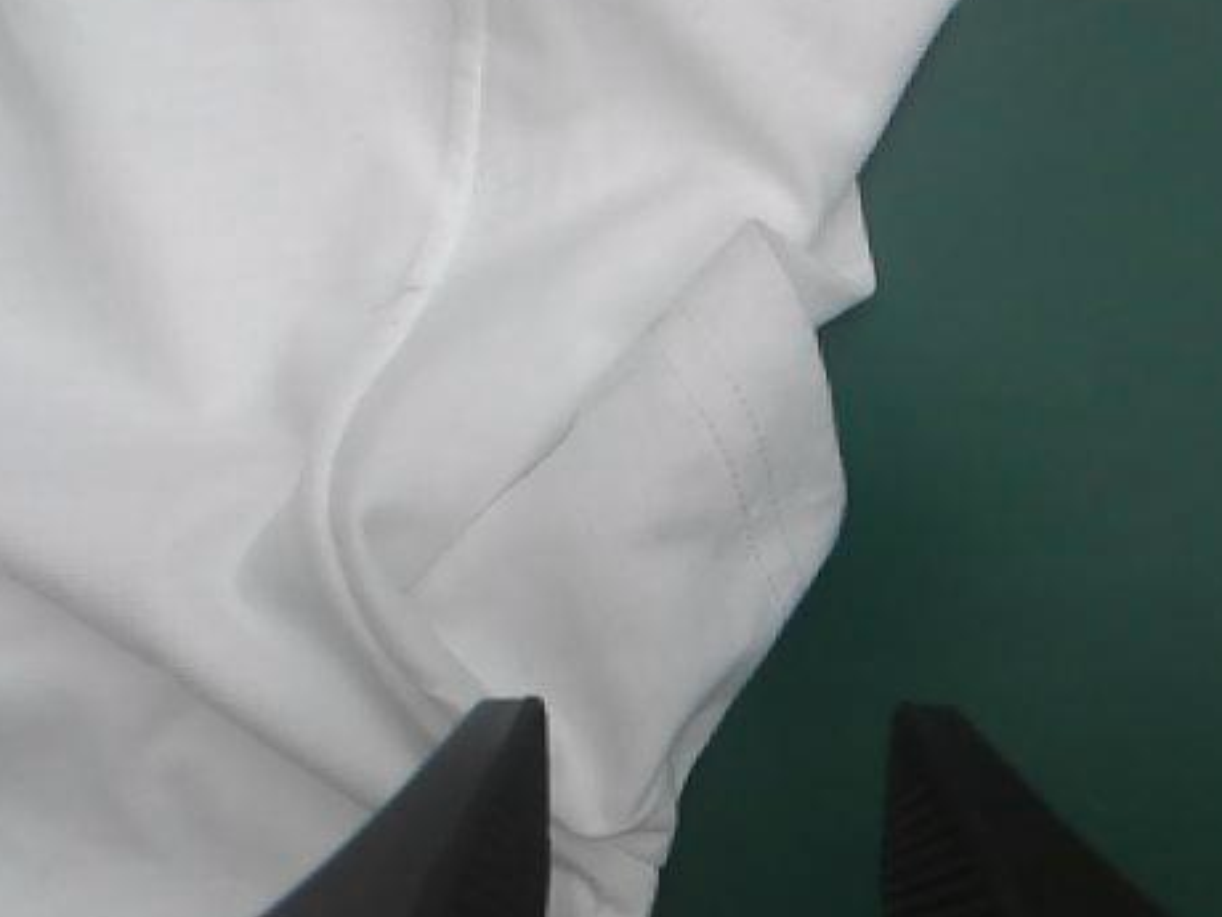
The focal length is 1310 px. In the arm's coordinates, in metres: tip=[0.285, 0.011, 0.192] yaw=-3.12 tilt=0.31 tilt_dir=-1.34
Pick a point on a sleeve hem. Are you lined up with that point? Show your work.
Sleeve hem: at (707, 450)
Going straight down, the gripper lands at: (745, 616)
Error right in the image ≈ -0.006 m
Error up in the image ≈ 0.028 m
Image right, in the arm's axes = (cos(yaw), sin(yaw)) = (cos(-3.12), sin(-3.12)) = (-1.000, -0.022)
Image up, in the arm's axes = (-sin(yaw), cos(yaw)) = (0.022, -1.000)
Move = error right * image right + error up * image up = -0.006 * (-1.000, -0.022) + 0.028 * (0.022, -1.000) = (0.007, -0.028) m
Goal = tip + move = (0.285, 0.011) + (0.007, -0.028) = (0.292, -0.017) m
Length of the move = sqrt(0.007^2 + (-0.028)^2) = 0.029 m
Lined up (within 0.02 m)? 0.029 >= 0.02, so no
